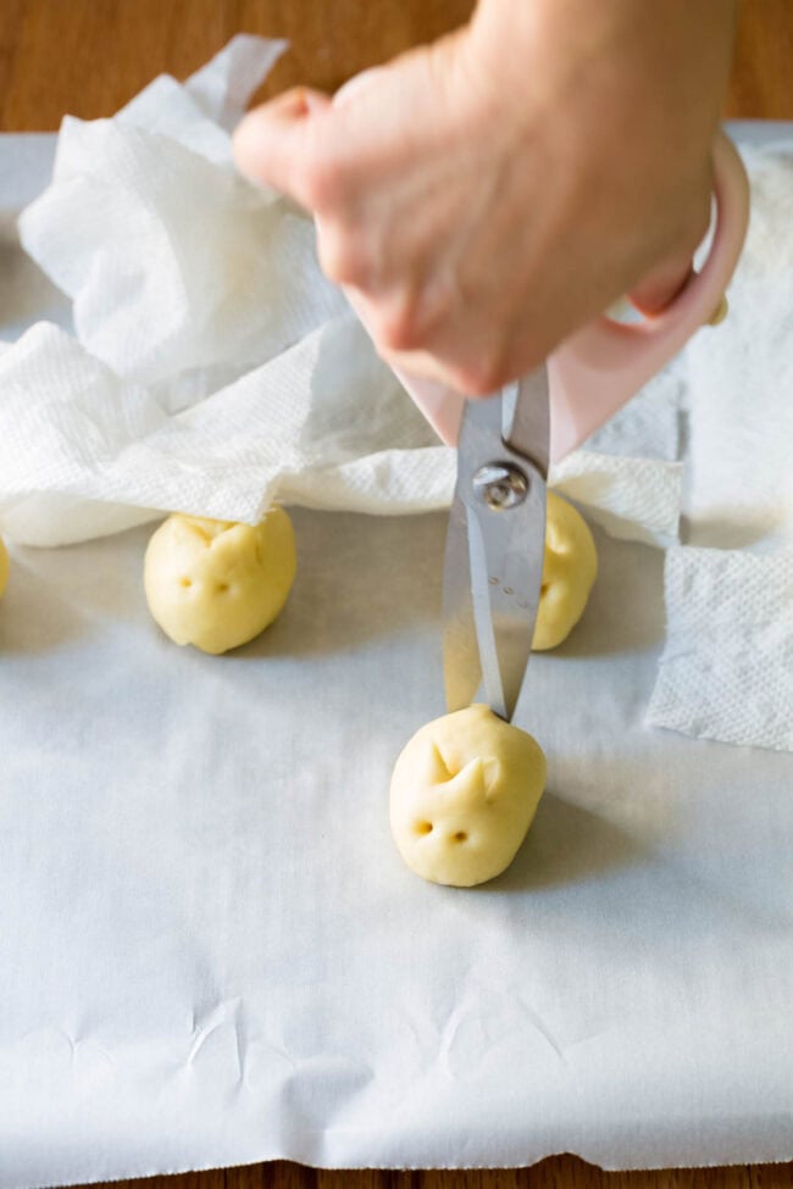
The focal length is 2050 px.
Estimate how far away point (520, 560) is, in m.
0.566
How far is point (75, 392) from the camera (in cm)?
66.7
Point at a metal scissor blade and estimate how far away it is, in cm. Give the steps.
Pixel: (495, 545)
Opposite edges: (491, 706), (513, 387)
Apparent span = sqrt((513 - 491)^2 + (706 - 387)^2) = 320 px
Actual span ≈ 8.9 cm
Depth = focal length * actual span / apparent span = 2050 * 8.9 / 320 = 57.0 cm
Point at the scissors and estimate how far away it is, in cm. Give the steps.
Pixel: (539, 440)
Opposite edges: (447, 704), (730, 143)
Apparent span = sqrt((730 - 447)^2 + (704 - 143)^2) = 628 px
Actual span ≈ 16.4 cm
Depth = focal length * actual span / apparent span = 2050 * 16.4 / 628 = 53.5 cm
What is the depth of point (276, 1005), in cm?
56.7
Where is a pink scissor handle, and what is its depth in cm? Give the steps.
Pixel: (621, 344)
Opposite edges: (448, 444), (748, 217)
Apparent span = sqrt((748 - 448)^2 + (444 - 217)^2) = 376 px
Actual span ≈ 9.2 cm
Depth = focal length * actual span / apparent span = 2050 * 9.2 / 376 = 50.2 cm
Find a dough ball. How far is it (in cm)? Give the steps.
Pixel: (465, 796)
Opposite edges: (432, 882), (495, 716)
Apparent span = sqrt((495 - 432)^2 + (882 - 716)^2) = 178 px
Actual span ≈ 5.1 cm
Depth = focal length * actual span / apparent span = 2050 * 5.1 / 178 = 58.7 cm
